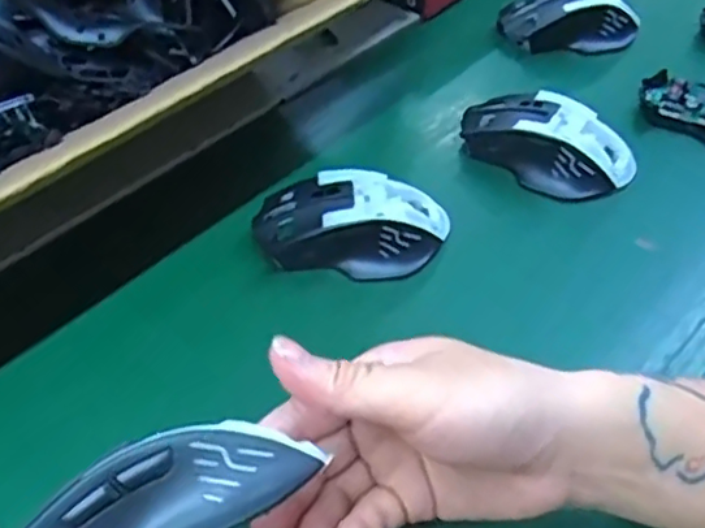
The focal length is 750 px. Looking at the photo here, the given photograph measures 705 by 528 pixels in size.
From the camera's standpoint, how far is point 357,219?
0.43 m

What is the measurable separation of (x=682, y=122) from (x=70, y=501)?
1.530 ft

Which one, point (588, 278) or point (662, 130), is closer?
point (588, 278)

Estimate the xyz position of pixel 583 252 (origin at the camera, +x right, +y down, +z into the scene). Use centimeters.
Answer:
(13.7, -0.7, 44.6)

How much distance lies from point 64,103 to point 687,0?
96.9cm

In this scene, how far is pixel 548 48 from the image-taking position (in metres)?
0.60

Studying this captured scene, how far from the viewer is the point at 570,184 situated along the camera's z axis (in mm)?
480

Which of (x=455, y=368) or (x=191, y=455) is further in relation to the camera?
(x=455, y=368)

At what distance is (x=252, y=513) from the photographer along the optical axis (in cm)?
23.7

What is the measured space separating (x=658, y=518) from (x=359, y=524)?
4.64 inches

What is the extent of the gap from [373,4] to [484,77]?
0.14 metres

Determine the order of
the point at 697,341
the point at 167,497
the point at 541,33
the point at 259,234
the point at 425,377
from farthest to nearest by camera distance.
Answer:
1. the point at 541,33
2. the point at 259,234
3. the point at 697,341
4. the point at 425,377
5. the point at 167,497

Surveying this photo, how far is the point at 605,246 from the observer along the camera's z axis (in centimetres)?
45.2

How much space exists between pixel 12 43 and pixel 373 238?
0.795 feet

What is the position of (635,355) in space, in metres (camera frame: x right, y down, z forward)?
(0.153, 0.050, 0.407)

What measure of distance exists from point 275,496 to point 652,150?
385 mm

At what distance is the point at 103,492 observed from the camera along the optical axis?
228 millimetres

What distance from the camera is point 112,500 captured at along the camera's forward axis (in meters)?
0.23

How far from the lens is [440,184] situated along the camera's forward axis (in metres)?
0.50

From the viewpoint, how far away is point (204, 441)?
0.24 m

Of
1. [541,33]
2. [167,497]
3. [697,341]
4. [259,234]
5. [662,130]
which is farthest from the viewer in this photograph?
[541,33]

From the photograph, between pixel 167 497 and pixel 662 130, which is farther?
pixel 662 130

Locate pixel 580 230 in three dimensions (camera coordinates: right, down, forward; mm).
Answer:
(139, -20, 459)
